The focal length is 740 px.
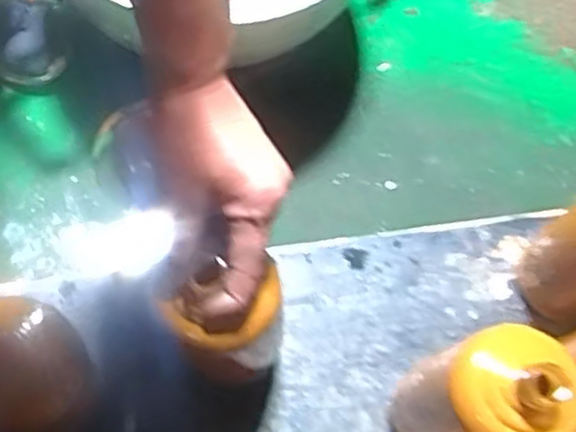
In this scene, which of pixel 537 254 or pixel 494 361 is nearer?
pixel 494 361

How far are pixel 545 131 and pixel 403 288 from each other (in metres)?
0.307

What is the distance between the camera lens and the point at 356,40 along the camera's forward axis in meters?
0.857

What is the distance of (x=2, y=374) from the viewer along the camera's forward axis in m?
0.395

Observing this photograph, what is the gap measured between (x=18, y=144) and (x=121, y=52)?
144 millimetres

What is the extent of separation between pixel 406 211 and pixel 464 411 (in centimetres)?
35.2

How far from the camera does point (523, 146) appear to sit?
2.716 ft

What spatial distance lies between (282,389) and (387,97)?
37.7cm

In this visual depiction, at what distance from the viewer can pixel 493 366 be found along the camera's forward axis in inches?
18.18

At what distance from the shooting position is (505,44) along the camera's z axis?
87.4 centimetres

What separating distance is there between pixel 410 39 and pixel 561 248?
0.327 metres

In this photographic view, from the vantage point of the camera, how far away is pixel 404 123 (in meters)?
0.820

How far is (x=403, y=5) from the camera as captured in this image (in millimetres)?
880

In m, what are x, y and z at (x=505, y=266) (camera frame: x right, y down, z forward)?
(0.180, 0.043, 0.649)

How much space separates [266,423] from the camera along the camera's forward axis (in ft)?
1.897

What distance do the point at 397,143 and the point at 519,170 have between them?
13.0 cm

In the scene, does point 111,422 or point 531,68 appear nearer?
point 111,422

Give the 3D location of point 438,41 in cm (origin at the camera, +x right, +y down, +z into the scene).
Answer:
(16.4, -19.5, 86.3)

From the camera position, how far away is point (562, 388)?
424 millimetres

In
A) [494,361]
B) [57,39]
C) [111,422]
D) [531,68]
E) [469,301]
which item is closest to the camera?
[494,361]

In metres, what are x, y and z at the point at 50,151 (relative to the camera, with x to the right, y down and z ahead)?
(-0.256, -0.070, 0.770)

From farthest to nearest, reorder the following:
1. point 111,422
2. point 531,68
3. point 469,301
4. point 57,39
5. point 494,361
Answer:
point 531,68
point 57,39
point 469,301
point 111,422
point 494,361
